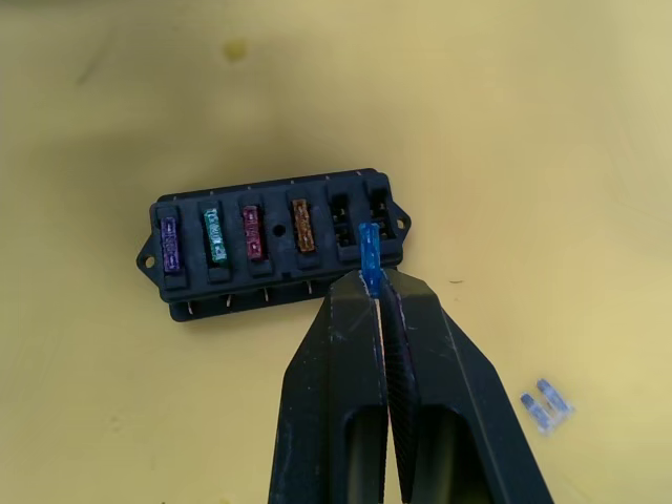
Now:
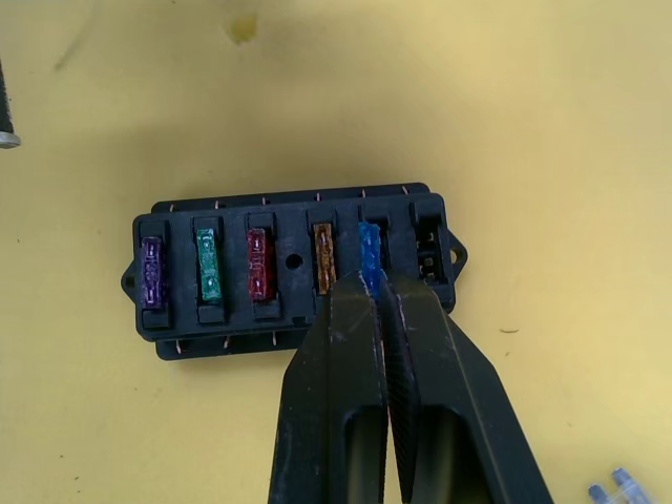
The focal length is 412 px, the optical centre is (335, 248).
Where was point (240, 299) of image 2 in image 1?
[240, 261]
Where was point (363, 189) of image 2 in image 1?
[327, 175]
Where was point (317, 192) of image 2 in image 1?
[291, 179]
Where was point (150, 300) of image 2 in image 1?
[171, 266]
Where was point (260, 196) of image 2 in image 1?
[247, 185]
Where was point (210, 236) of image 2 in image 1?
[214, 214]
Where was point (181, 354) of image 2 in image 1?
[191, 314]
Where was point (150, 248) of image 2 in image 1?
[168, 226]
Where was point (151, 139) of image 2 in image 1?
[153, 145]
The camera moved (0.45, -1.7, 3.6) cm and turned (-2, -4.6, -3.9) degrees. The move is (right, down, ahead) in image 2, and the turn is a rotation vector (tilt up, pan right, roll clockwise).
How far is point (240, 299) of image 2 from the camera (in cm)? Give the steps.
Match in image 1: (240, 261)
Lens distortion: small
With the camera's turn undone = (240, 261) rotated by (2, 4.6, 3.9) degrees = (274, 241)
Disparity in y = 241 - 299 = -58 px
Pixels from centre = 241 - 248 = -7 px
Depth = (focal length * move down - pixels from centre * move ahead) / disparity = (412 * (-1.7) - (-7) * 3.6) / (-58) = (-700.4 - (-25.2)) / (-58) = -675.2 / (-58) = 11.6 cm
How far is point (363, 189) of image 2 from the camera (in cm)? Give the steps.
Match in image 1: (327, 175)
Lens distortion: small
With the camera's turn undone = (327, 175) rotated by (2, 4.6, 3.9) degrees = (366, 161)
Disparity in y = 161 - 189 = -28 px
Pixels from centre = 161 - 248 = -87 px
Depth = (focal length * move down - pixels from centre * move ahead) / disparity = (412 * (-1.7) - (-87) * 3.6) / (-28) = (-700.4 - (-313.2)) / (-28) = -387.2 / (-28) = 13.8 cm
